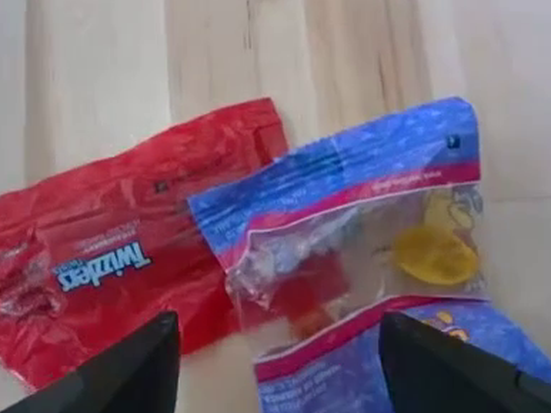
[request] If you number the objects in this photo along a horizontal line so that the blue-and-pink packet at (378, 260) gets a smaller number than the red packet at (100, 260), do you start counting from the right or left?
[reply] right
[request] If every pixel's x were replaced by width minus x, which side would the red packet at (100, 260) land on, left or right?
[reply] right
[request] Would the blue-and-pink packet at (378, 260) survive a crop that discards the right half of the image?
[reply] no
